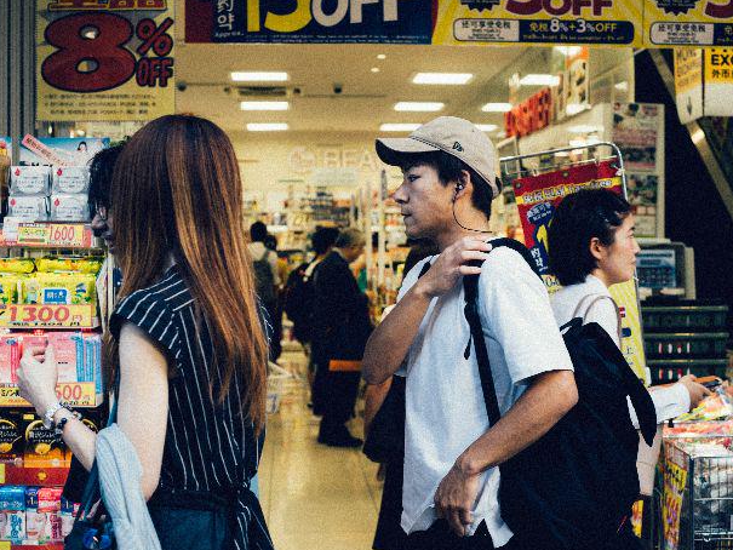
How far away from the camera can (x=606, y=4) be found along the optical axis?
15.1 feet

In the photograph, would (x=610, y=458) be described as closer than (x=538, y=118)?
Yes

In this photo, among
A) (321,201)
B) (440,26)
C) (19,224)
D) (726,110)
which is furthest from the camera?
(321,201)

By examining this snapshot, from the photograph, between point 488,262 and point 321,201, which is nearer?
point 488,262

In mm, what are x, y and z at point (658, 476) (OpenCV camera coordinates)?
(1088, 752, 3308)

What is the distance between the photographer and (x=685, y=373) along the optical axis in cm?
503

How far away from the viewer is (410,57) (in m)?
10.8

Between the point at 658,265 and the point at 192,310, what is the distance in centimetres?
463

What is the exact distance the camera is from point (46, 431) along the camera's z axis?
307 cm

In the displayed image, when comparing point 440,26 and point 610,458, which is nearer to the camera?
point 610,458

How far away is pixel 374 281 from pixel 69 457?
6.64 meters

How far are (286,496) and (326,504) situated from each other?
325 millimetres

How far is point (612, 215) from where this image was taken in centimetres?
300

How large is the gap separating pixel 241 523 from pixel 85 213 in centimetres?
181

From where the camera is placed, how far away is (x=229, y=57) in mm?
10726

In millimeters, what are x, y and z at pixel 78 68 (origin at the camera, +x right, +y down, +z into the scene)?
(-1288, -923, 3962)

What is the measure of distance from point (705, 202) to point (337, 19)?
15.6ft

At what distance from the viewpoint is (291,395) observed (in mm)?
10067

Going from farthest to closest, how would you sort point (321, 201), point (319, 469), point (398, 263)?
point (321, 201) > point (398, 263) > point (319, 469)

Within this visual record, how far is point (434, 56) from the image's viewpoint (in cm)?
1077

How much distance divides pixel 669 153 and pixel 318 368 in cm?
373

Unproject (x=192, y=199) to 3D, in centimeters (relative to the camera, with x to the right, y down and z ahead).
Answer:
(-32, -14, 160)

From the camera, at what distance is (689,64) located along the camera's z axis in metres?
5.64
